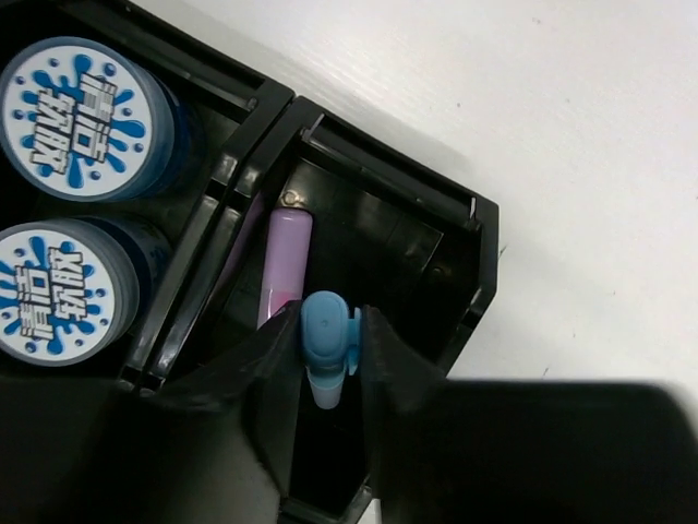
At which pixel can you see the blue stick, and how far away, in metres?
[328,354], 0.128 metres

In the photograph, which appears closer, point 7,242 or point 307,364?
point 307,364

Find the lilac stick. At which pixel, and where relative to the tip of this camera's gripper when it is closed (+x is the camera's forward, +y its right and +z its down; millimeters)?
(286, 263), offset (89, -29, -18)

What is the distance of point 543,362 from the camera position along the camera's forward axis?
0.28m

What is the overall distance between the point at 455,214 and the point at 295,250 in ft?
0.29

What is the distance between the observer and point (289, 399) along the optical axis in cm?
11.7

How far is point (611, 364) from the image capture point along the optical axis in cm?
28.0

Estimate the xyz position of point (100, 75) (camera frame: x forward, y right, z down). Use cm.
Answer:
(16.8, -9.8, -7.5)

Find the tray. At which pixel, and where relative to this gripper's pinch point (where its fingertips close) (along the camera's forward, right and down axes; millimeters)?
[382, 180], offset (62, 22, -59)

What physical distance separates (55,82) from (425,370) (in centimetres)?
18.0

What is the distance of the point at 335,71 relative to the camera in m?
0.24

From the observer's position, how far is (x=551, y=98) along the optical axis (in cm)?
24.8

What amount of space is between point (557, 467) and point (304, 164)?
0.23m

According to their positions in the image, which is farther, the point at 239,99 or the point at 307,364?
the point at 239,99

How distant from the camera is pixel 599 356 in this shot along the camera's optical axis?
10.98 inches

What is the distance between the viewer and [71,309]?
183mm

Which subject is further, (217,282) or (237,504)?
(217,282)

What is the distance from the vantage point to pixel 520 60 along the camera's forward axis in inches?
9.60

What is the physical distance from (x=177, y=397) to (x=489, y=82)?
24.4 centimetres

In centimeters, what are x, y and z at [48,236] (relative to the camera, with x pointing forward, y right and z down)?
(17.7, -12.6, -1.2)
